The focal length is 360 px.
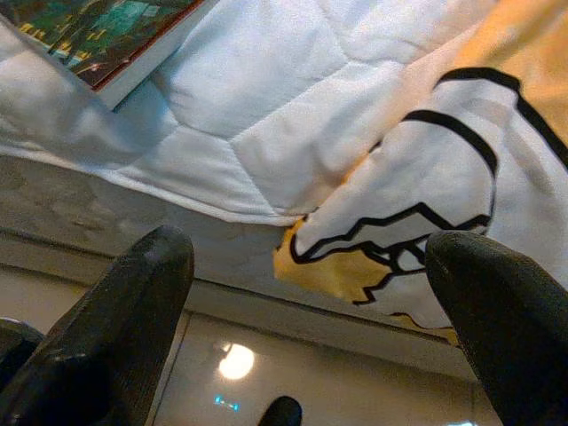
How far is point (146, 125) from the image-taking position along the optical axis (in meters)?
0.234

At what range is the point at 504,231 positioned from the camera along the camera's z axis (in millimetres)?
208

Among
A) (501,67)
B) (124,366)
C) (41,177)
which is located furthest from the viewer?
(41,177)

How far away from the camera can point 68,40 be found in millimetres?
203

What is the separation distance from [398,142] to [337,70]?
0.057m

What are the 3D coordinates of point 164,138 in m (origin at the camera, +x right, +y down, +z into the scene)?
(-0.079, -0.048, 0.236)

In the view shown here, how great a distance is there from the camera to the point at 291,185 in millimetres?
235

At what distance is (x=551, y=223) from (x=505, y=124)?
65 mm

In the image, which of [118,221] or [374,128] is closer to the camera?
[374,128]

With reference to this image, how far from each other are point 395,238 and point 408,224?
0.014m

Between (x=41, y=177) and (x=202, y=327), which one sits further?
(x=202, y=327)

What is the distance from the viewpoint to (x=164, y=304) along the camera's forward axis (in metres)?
0.078

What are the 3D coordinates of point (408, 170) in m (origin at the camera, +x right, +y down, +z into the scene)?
(0.068, -0.023, 0.198)

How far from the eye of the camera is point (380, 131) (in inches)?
8.29

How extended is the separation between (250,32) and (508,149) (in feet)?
0.519

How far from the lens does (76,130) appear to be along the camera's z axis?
24.9 centimetres

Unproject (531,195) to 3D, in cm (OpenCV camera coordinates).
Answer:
(13.4, -1.0, 19.6)

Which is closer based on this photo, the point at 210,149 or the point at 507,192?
the point at 507,192

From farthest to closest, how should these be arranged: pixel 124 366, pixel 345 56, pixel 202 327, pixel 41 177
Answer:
pixel 202 327 > pixel 41 177 > pixel 345 56 > pixel 124 366

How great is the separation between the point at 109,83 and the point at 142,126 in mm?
41

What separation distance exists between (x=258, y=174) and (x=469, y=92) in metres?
0.128

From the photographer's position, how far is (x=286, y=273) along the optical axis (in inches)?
10.43

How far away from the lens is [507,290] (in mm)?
70
